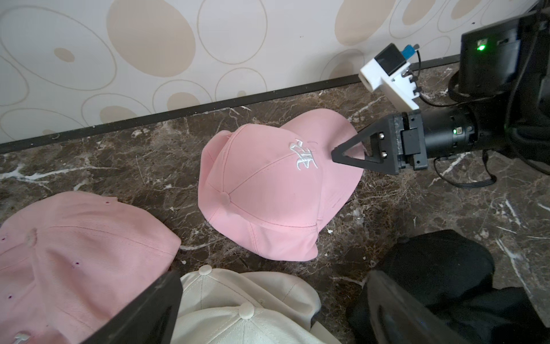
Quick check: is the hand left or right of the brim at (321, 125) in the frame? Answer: left
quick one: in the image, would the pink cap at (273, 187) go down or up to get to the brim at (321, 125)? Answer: up
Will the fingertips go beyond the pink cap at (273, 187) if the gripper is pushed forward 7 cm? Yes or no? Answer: no
